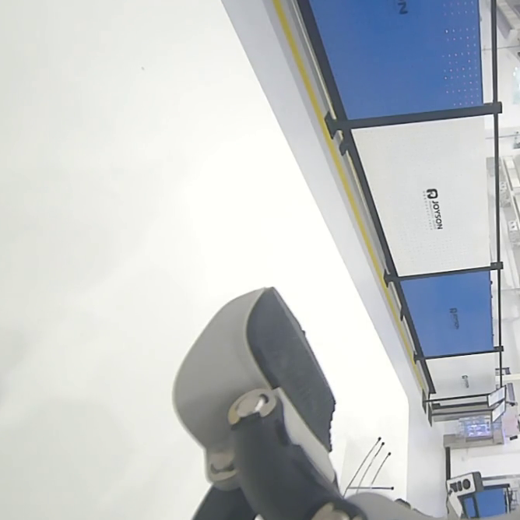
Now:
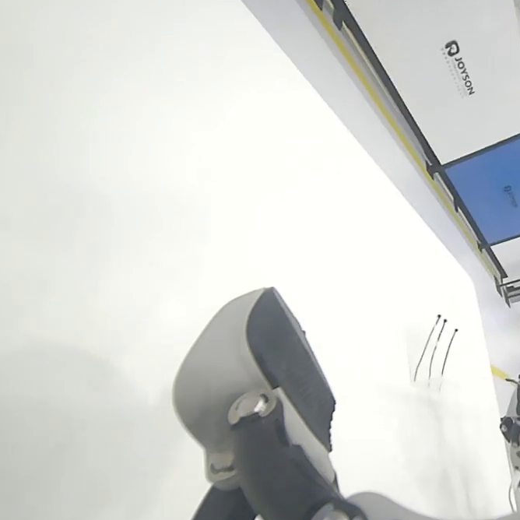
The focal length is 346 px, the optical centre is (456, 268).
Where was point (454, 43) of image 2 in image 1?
[434, 190]
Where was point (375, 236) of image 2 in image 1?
[343, 353]
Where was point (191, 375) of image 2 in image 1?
on the gripper
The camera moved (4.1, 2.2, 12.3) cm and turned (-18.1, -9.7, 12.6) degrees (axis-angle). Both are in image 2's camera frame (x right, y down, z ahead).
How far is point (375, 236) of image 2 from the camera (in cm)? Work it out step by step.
In image 1: (343, 353)
Lens distortion: small
Without the rotation = (343, 353) rotated by (18.1, 9.7, -12.6) degrees = (416, 256)
Shift in x = 416 − 375 = 41 px
Pixels from centre = 416 − 456 = -40 px
Depth = (focal length × move right − pixels from centre × move ahead) / shift = (346 × 4.1 − (-40) × 12.3) / 41 = (1418.6 − (-492)) / 41 = 1910.6 / 41 = 46.6 cm
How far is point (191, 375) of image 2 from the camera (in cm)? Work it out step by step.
In image 1: it moves with the camera, so can't triangulate
Depth by eye ≈ 8.1 cm
